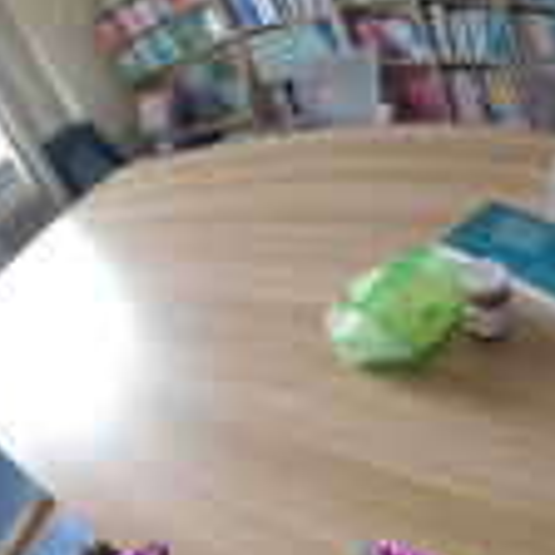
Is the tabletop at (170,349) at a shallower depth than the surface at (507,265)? No
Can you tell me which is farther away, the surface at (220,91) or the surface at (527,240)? The surface at (220,91) is deeper.
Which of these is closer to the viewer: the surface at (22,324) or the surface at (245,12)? It's the surface at (22,324).
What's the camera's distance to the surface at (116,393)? 0.635 m or so.
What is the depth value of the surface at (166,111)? Around 2.559 m.
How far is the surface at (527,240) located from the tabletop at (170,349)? About 0.591 m, straight-line.
